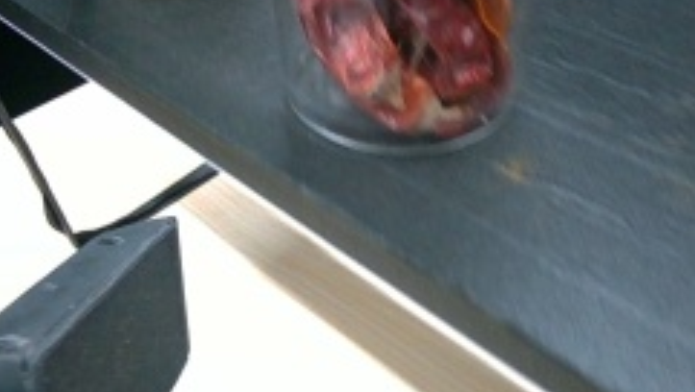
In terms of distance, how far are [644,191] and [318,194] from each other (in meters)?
0.076

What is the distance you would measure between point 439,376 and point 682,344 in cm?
24.6

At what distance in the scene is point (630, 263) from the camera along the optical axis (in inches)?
5.00

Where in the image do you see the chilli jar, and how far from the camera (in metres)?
[405,4], 0.135 metres

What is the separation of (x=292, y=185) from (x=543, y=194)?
5.9 centimetres

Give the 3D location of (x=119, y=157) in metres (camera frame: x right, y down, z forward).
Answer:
(-0.173, -0.029, 0.493)

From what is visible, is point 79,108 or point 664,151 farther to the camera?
point 79,108

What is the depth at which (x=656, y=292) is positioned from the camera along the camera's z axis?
0.398 ft

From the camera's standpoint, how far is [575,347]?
0.114 m

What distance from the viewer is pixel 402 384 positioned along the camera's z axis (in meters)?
0.345

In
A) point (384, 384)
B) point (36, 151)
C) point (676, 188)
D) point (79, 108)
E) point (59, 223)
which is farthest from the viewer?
point (79, 108)

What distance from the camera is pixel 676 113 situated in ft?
0.529

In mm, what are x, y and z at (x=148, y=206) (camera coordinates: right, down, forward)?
(-138, 7, 450)

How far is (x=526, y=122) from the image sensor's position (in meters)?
0.161

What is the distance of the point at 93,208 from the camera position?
456mm

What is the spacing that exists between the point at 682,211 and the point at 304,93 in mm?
94

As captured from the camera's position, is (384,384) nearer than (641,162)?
No

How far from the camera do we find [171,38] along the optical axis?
0.197 metres
